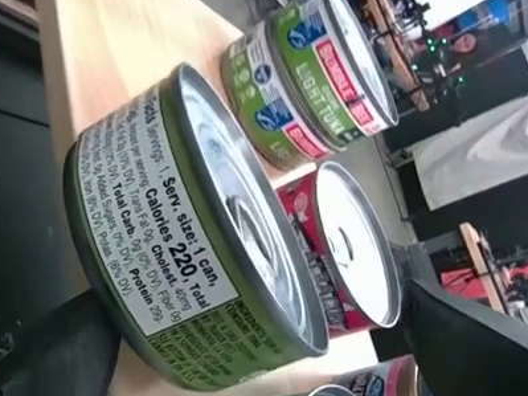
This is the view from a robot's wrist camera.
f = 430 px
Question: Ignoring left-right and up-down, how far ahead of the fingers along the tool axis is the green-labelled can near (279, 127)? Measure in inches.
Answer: 5.1 inches from the fingertips.

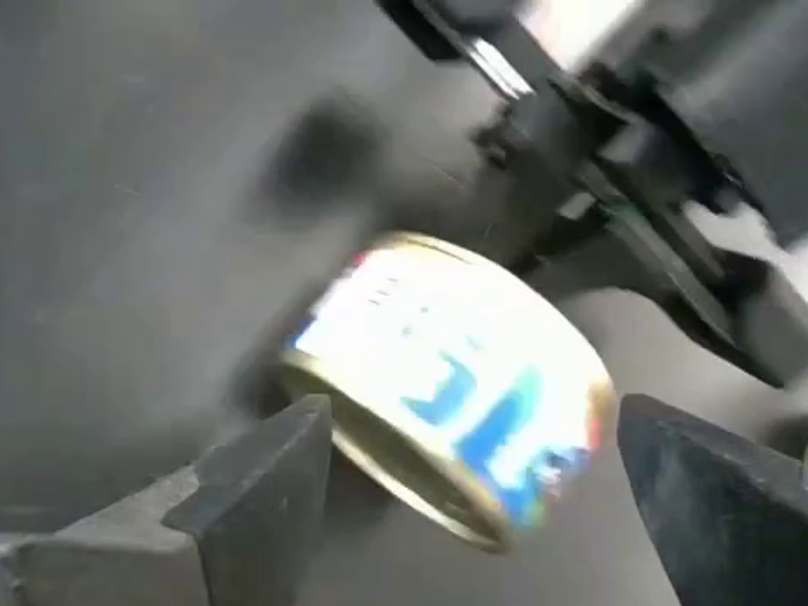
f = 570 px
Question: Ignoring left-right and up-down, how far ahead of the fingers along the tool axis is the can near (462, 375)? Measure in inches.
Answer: 0.8 inches from the fingertips.

